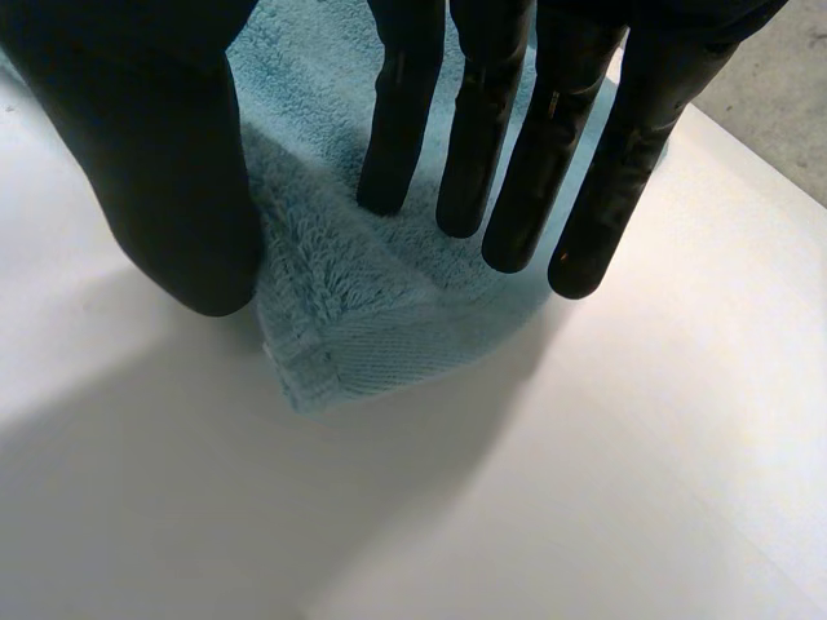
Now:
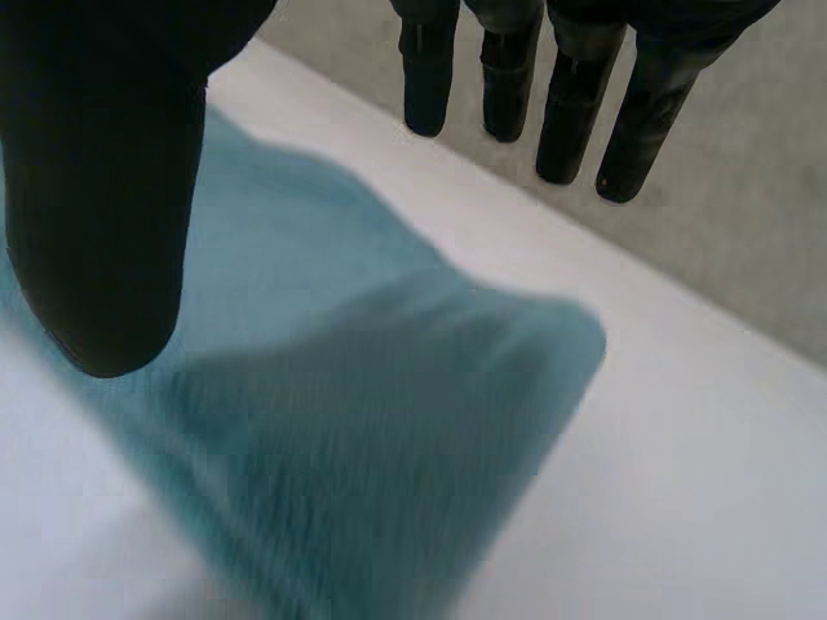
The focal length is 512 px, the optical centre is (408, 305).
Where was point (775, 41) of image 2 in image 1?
out of view
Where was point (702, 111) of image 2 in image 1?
out of view
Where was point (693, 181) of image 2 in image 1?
out of view
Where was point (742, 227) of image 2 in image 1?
out of view
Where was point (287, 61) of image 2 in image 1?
out of view
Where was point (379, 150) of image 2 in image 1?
out of view
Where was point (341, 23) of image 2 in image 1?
out of view
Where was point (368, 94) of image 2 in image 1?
out of view
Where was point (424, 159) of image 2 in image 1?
out of view
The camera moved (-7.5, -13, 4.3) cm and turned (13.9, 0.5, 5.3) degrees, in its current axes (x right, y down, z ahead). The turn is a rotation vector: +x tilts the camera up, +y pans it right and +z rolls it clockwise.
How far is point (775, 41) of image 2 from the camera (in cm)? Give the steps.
In image 1: out of view, so can't triangulate
Depth ≈ 48.8 cm
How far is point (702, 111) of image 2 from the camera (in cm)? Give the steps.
In image 1: out of view, so can't triangulate
Depth ≈ 53.3 cm
